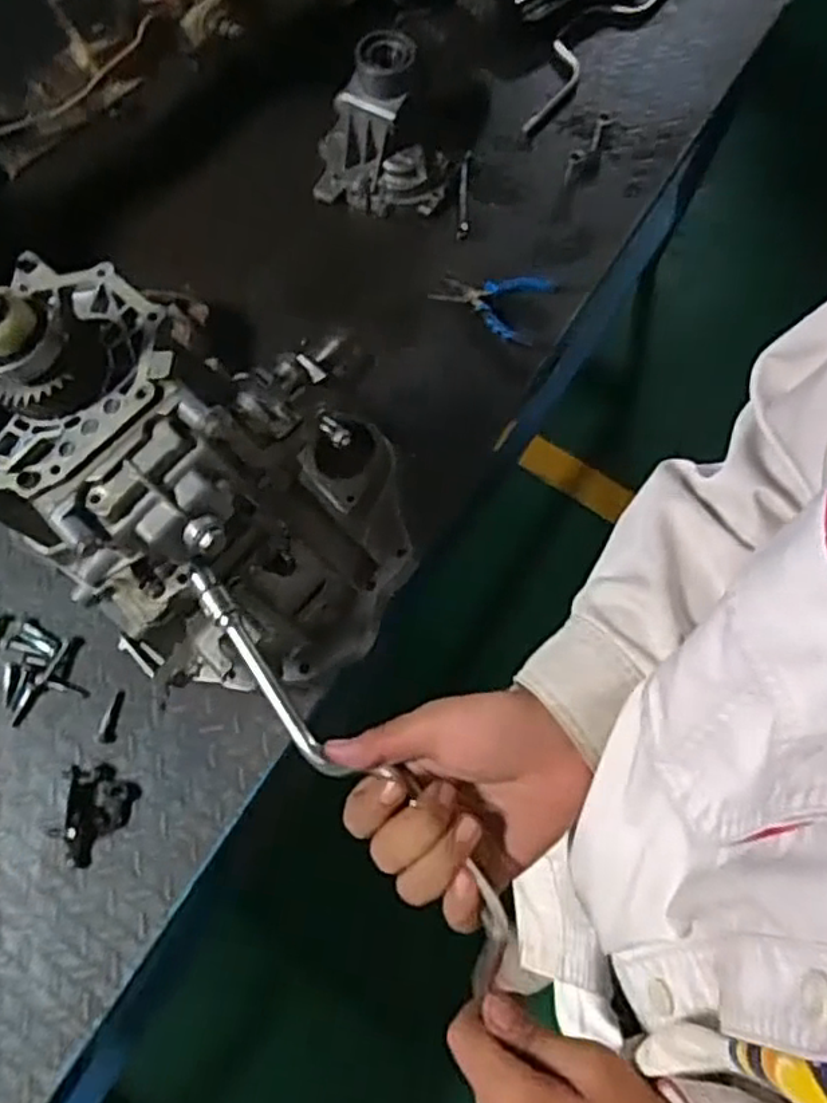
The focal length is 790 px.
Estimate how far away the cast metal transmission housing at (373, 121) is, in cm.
100.1
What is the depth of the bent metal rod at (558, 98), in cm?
113.2
